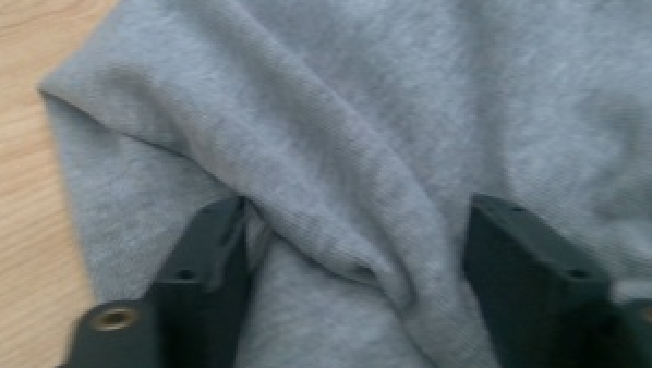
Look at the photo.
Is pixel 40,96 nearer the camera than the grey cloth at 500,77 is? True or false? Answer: false
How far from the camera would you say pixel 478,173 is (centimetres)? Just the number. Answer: 9.6
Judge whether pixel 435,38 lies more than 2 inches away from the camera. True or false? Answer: true
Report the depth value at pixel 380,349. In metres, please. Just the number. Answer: 0.082
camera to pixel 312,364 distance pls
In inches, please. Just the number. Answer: 3.1
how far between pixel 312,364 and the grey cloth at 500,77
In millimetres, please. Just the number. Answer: 69
